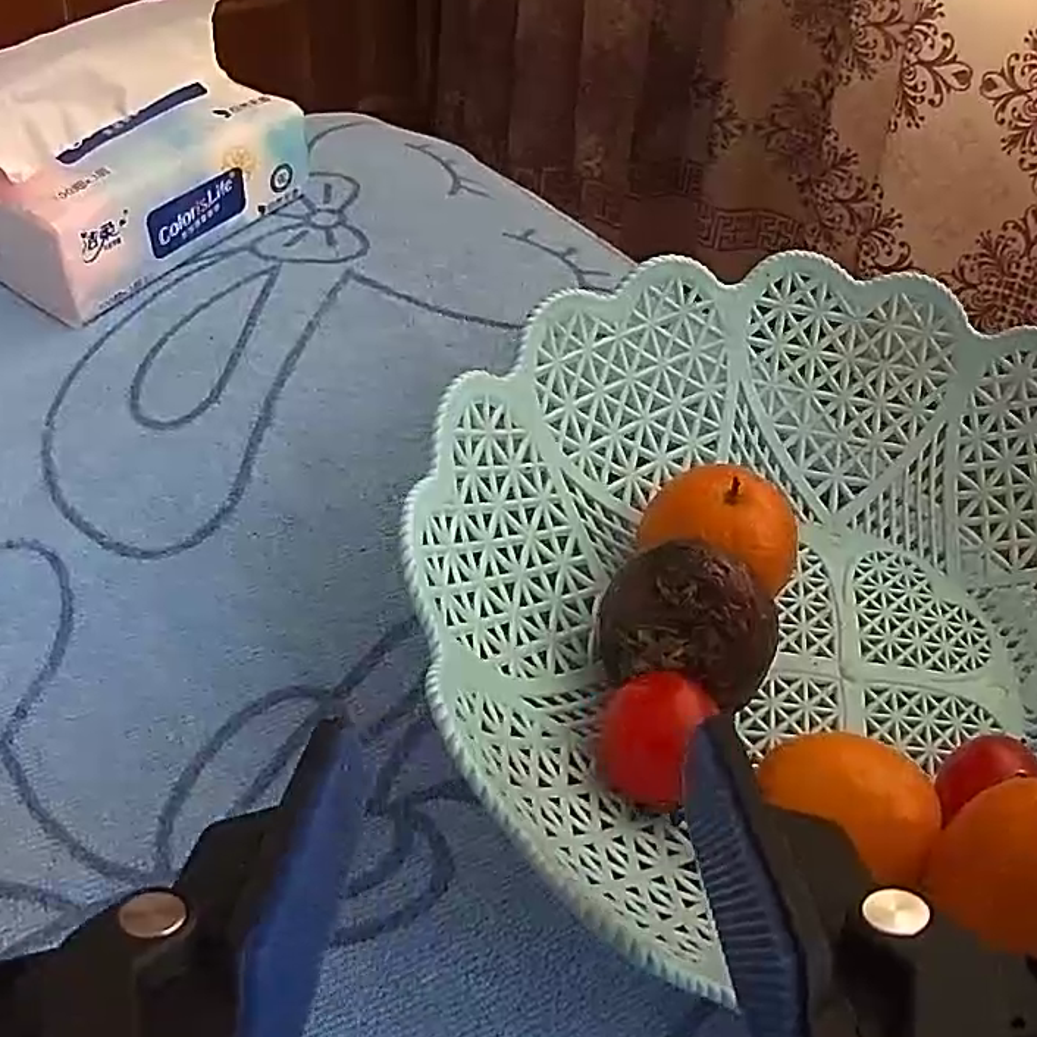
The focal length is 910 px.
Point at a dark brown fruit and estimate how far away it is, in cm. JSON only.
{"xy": [691, 610], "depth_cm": 18.6}
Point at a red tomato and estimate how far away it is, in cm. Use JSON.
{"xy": [658, 710], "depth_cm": 17.5}
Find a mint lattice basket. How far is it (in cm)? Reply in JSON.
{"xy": [1009, 564], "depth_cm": 23.7}
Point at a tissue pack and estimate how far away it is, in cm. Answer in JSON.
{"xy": [128, 153], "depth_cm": 30.1}
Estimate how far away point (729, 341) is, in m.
0.25
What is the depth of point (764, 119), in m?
0.83
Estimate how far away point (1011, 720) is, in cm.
20.8
